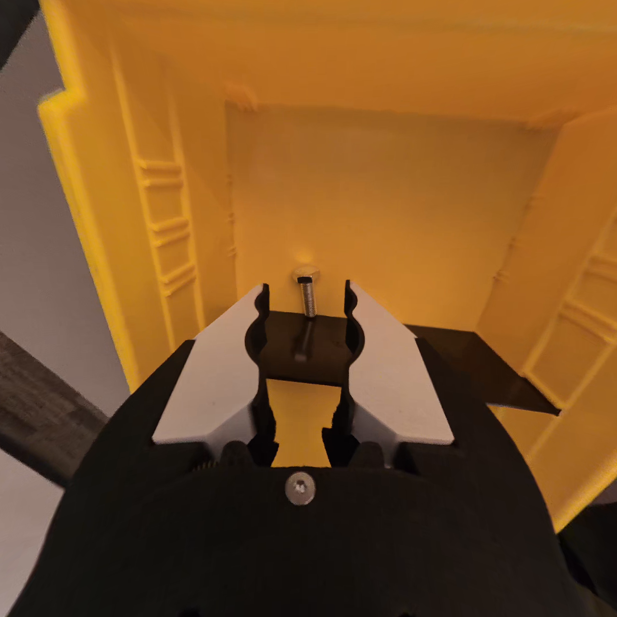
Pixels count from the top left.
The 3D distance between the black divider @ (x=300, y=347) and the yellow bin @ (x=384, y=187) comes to 112mm.
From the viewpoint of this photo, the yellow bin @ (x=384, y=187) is 160mm away.
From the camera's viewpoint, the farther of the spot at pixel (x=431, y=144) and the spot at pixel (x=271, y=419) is the spot at pixel (x=271, y=419).
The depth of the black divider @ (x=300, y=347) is 163mm.
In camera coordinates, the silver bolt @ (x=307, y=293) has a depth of 181mm.
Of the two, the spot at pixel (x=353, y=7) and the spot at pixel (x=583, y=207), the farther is the spot at pixel (x=583, y=207).
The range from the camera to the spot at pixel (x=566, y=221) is 132mm.
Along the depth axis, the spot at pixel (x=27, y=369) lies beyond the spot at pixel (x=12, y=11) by 1207mm.
